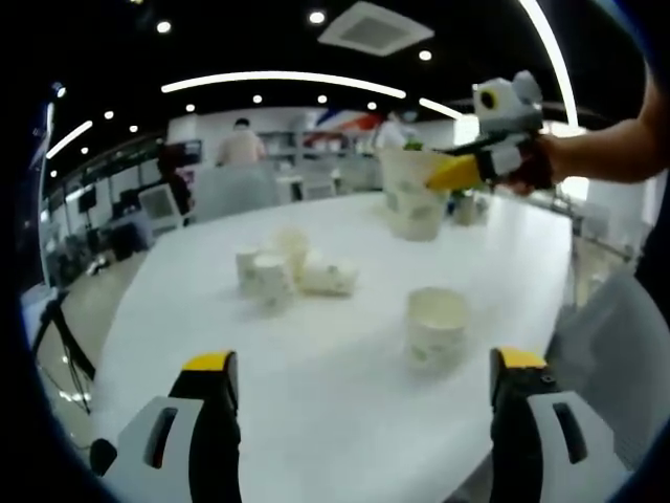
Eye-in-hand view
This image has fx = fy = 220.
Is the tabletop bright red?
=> No, the tabletop is white.
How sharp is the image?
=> Soft and somewhat blurry
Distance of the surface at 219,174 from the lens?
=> 0.929 m
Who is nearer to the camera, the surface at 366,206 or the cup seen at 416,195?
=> the cup seen at 416,195
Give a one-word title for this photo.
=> Cups
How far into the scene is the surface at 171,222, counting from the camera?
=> 1.449 m
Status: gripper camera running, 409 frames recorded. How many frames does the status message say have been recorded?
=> The status message says 409 frames have been recorded.
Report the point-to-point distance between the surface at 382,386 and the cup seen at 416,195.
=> 0.200 m
